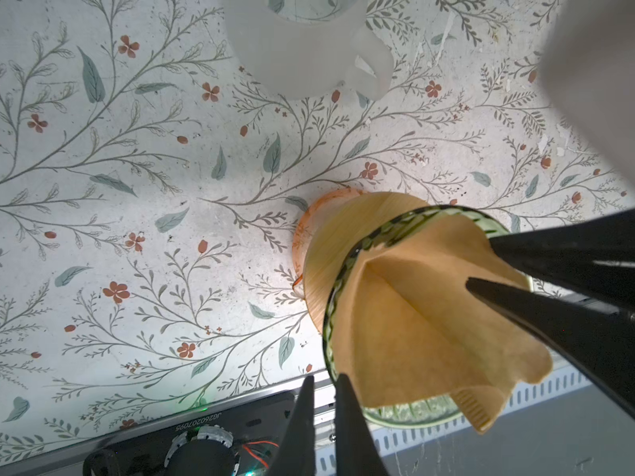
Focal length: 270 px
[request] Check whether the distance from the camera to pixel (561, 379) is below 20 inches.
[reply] Yep
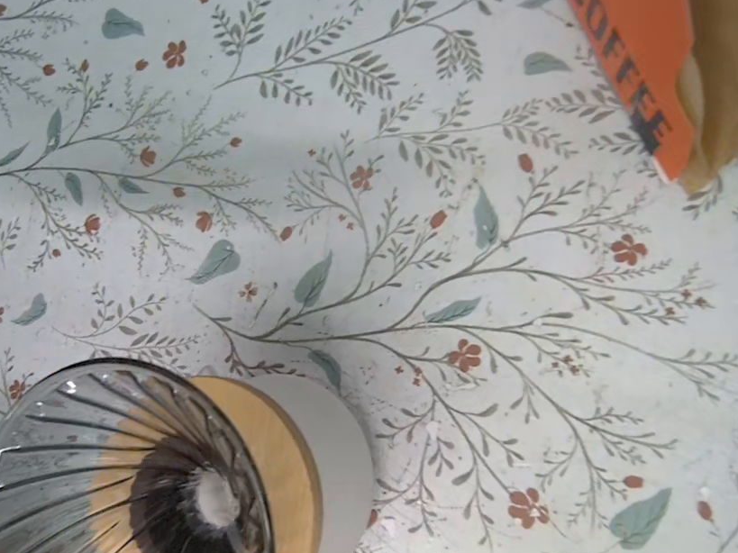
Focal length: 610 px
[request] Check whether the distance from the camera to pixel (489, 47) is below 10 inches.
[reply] Nope
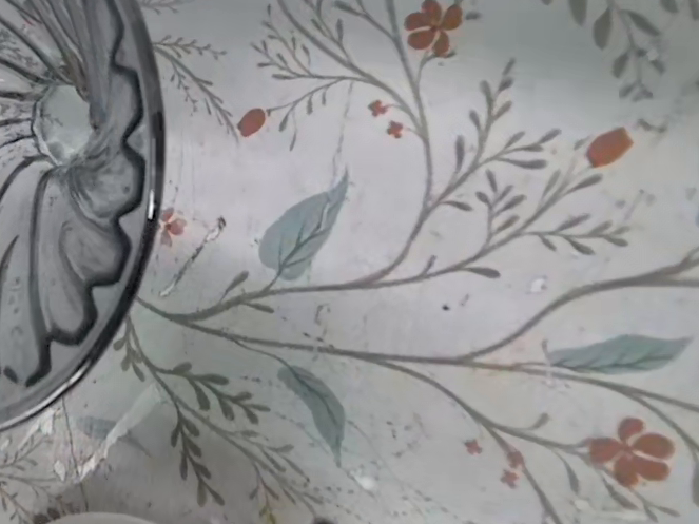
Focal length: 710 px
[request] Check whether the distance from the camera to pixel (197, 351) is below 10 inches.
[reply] Yep
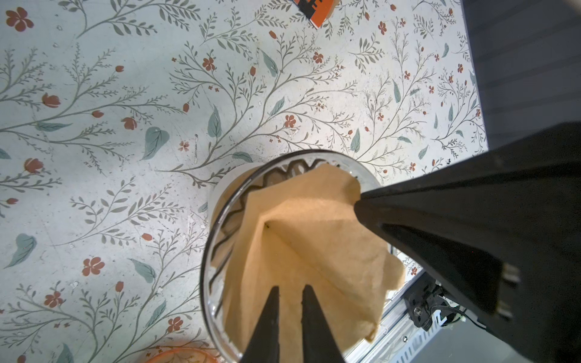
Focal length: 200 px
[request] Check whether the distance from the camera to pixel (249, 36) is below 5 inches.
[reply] Nope
